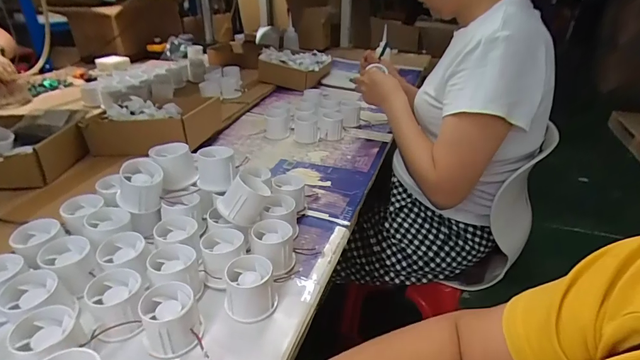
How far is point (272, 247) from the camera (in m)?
0.45
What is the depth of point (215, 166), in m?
0.51
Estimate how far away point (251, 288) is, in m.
0.39
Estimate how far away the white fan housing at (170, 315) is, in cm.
37.4
